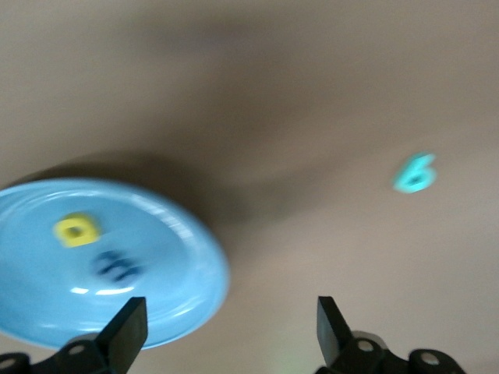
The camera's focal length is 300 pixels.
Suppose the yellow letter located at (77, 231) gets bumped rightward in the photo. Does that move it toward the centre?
Yes.
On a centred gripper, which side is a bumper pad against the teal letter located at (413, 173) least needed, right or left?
Left.
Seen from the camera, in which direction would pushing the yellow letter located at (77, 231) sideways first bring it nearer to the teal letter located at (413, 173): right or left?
Right.
